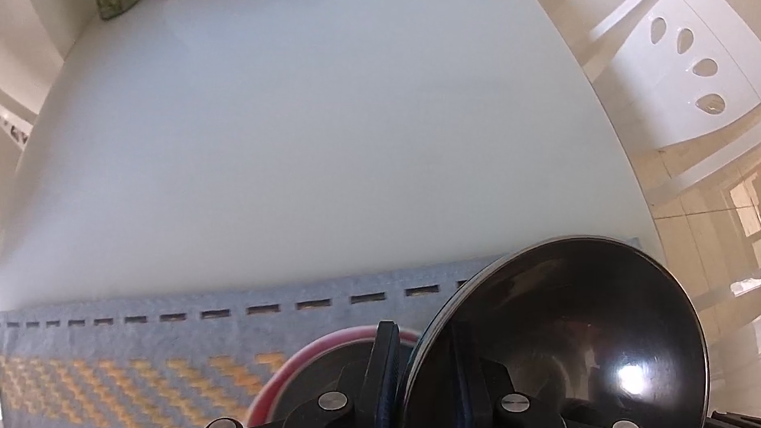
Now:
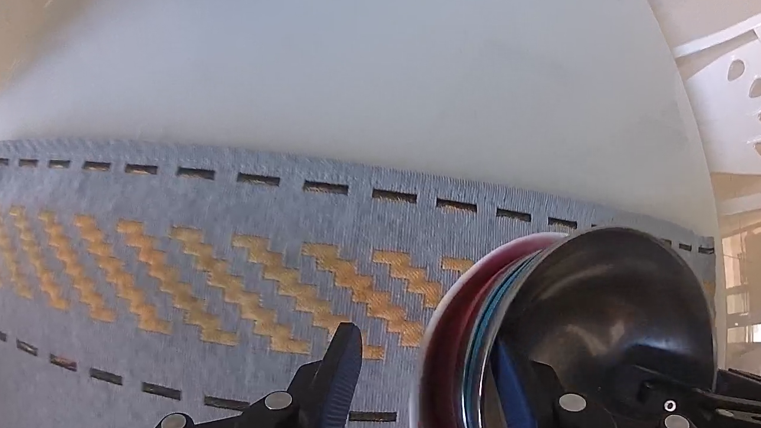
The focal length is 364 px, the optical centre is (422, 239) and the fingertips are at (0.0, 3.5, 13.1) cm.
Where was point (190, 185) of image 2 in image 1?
[134, 329]
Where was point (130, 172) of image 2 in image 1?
[97, 325]
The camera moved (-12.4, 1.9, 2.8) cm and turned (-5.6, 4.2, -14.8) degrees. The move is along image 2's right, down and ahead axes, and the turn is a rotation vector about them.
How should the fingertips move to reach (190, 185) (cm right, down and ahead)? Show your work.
Same point in image 1: (134, 329)
Lens distortion: too large to triangulate
Estimated depth ≈ 17.7 cm
Right of the camera ≈ -13.4 cm
Down from the camera ≈ -3.1 cm
From the fingertips = (right, down, depth) - fingertips = (-13.4, -3.1, 17.7) - (0.0, 3.5, 13.1) = (-13.4, -6.6, 4.6) cm
Between the fingers? no
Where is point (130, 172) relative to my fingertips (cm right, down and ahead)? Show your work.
Same point in image 1: (97, 325)
Lens distortion: too large to triangulate
Estimated depth ≈ 16.6 cm
Right of the camera ≈ -17.9 cm
Down from the camera ≈ -4.1 cm
From the fingertips = (right, down, depth) - fingertips = (-17.9, -4.1, 16.6) - (0.0, 3.5, 13.1) = (-17.9, -7.6, 3.5) cm
Between the fingers? no
